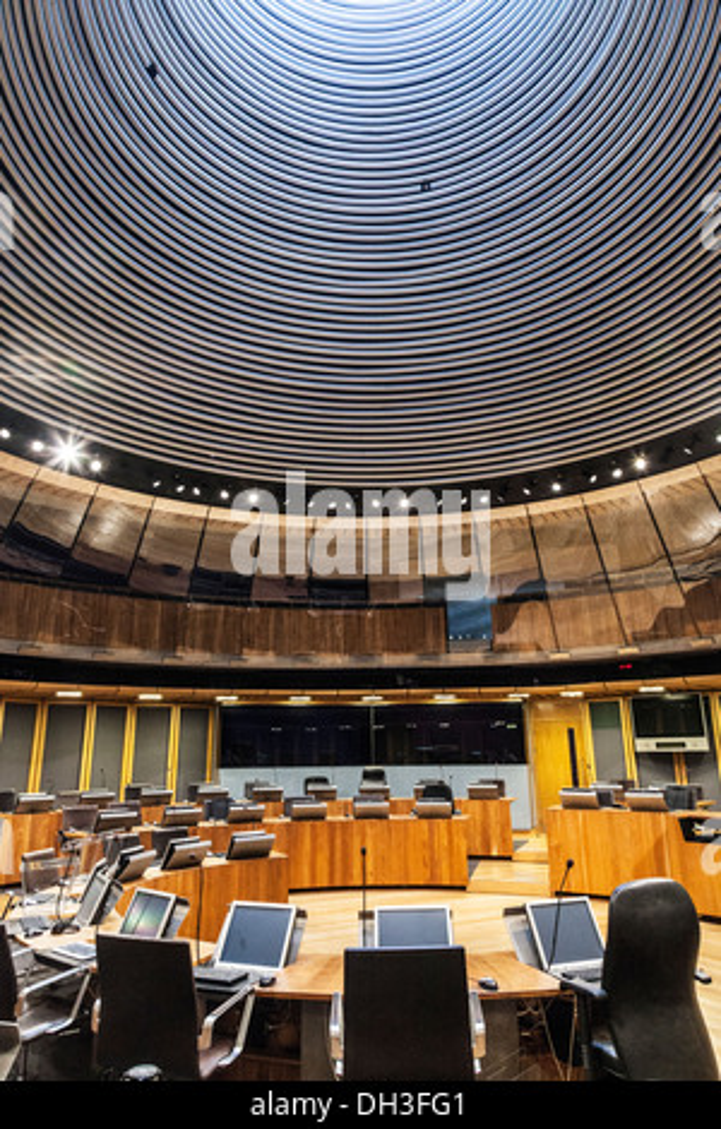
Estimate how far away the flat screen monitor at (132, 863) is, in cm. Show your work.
Edge pixels: (115, 862), (154, 862)
True size ≈ 26.7 cm
Size in the image = 154 - 115 = 39 px
Focal length ≈ 670 px
Depth = focal length · true size / size in the image = 670 · 26.7 / 39 = 458.7 cm
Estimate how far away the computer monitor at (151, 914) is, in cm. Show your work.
Edge pixels: (155, 890), (140, 938)
True size ≈ 25.6 cm
Size in the image = √((155 - 140)² + (938 - 890)²) = 50 px
Depth = focal length · true size / size in the image = 670 · 25.6 / 50 = 343.0 cm
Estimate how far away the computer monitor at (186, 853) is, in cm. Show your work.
Edge pixels: (164, 855), (210, 849)
True size ≈ 36.4 cm
Size in the image = √((210 - 164)² + (855 - 849)²) = 46 px
Depth = focal length · true size / size in the image = 670 · 36.4 / 46 = 530.2 cm
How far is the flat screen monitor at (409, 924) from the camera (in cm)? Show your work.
Edge pixels: (373, 926), (452, 926)
True size ≈ 35.8 cm
Size in the image = 452 - 373 = 79 px
Depth = focal length · true size / size in the image = 670 · 35.8 / 79 = 303.6 cm
